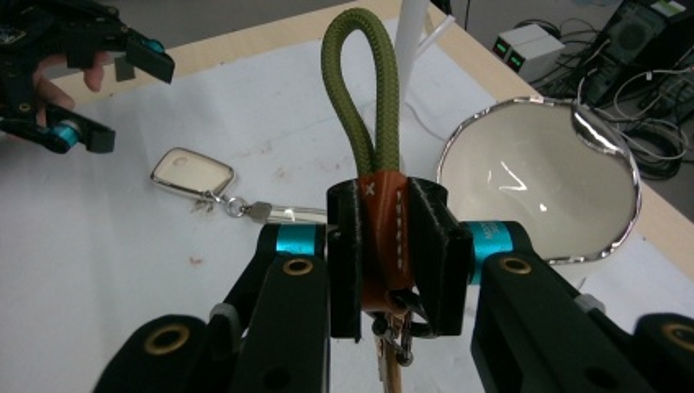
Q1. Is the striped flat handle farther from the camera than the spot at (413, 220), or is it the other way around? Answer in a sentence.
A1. I don't see a striped flat handle.

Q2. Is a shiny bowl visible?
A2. Yes.

